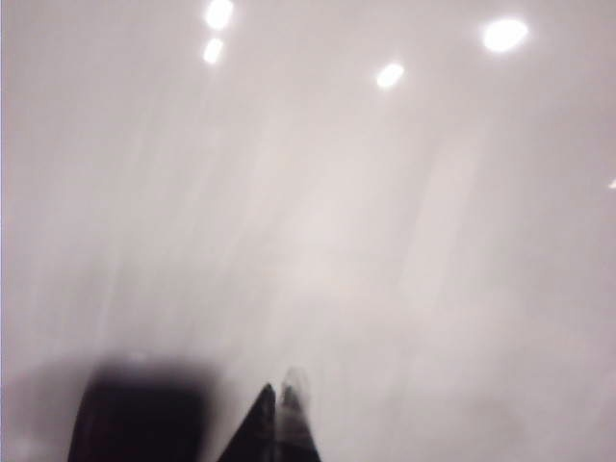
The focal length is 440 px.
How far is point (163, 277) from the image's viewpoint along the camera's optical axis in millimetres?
181

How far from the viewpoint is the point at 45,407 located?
7.13 inches

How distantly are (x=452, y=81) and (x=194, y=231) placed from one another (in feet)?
0.45

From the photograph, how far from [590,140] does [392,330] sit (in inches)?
5.54

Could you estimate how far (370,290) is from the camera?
8.15 inches

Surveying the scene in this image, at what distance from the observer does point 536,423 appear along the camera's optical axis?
0.24m

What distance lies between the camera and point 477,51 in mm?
208

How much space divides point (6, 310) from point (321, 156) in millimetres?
140

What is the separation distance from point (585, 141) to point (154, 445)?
0.25 meters

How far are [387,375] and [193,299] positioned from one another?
0.10m

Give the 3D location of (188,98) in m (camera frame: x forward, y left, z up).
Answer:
(0.174, 0.050, 0.052)

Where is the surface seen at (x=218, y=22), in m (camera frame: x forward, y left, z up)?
(0.174, 0.038, 0.082)

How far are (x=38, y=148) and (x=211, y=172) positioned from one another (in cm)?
6.2

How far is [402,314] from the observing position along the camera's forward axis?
21.2cm

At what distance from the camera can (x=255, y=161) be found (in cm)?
18.6

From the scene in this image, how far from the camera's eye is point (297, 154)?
19.1 centimetres

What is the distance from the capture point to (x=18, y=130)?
15.9 centimetres

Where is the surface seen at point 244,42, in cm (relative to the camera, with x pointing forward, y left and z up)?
(17.8, 2.8, 7.6)
